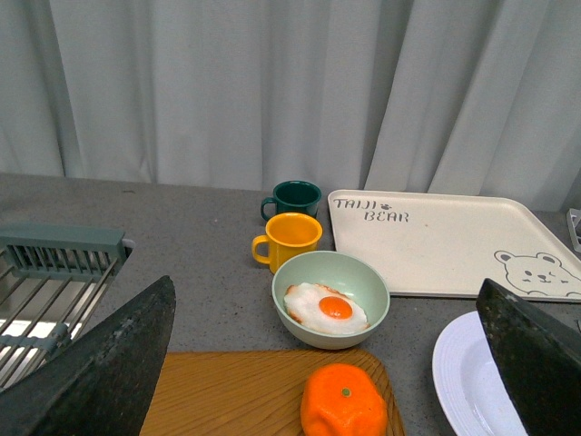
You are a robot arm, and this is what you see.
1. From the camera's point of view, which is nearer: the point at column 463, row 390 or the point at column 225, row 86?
point at column 463, row 390
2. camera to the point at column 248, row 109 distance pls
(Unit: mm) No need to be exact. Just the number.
624
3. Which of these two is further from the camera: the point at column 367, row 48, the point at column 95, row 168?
point at column 95, row 168
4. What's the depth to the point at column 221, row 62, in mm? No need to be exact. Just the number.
581
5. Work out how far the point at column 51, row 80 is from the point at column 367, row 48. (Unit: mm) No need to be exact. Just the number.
547
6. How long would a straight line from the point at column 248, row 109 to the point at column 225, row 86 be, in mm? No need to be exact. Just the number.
52
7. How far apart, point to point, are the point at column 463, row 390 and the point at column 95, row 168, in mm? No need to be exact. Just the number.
709
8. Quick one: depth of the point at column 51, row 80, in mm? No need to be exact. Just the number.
635
